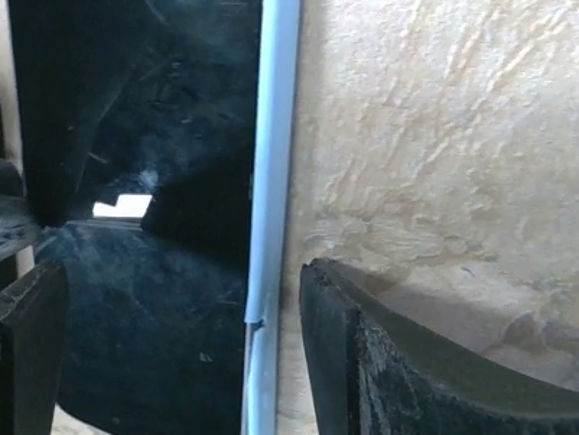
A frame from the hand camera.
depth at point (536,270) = 5 inches
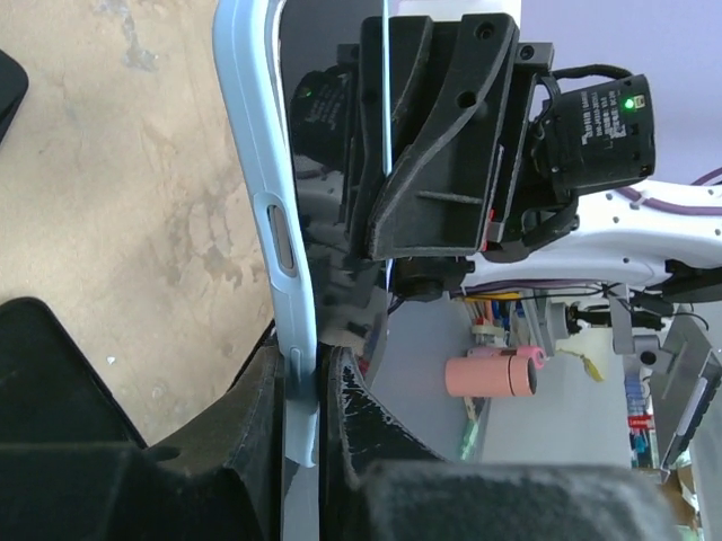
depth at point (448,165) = 8 inches
